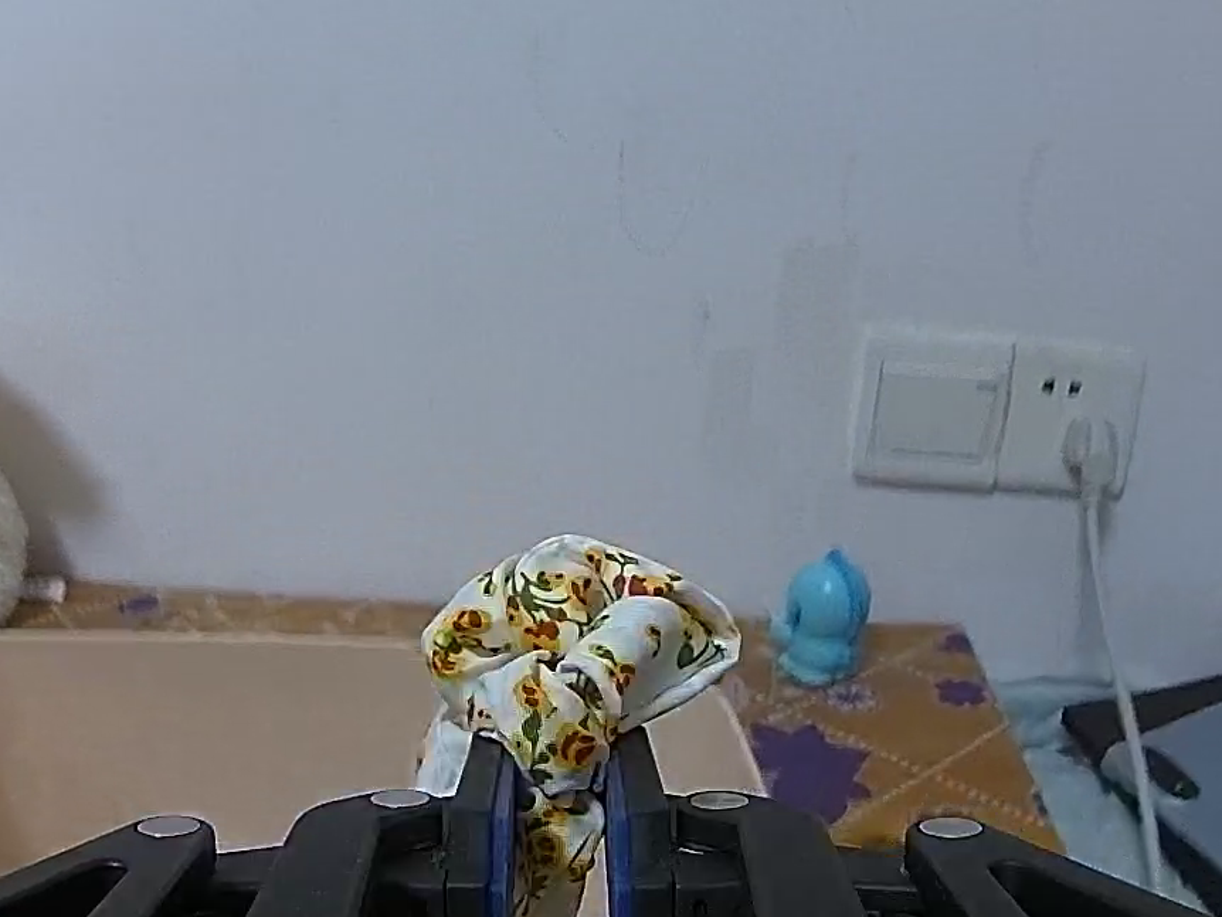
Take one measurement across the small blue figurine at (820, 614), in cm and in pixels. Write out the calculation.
True size ≈ 7.5 cm
Endpoints: (803, 684), (837, 549)
Size in the image = √((837 - 803)² + (684 - 549)²) = 139 px
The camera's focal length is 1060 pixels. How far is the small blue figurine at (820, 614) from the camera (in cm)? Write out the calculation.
Distance = focal length × true size / size in the image = 1060 × 7.5 / 139 = 57.2 cm
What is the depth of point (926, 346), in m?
0.56
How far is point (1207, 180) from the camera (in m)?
0.51
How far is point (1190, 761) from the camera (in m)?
0.51
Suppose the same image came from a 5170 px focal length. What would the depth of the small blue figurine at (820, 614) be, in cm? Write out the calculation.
Distance = focal length × true size / size in the image = 5170 × 7.5 / 139 = 279.0 cm
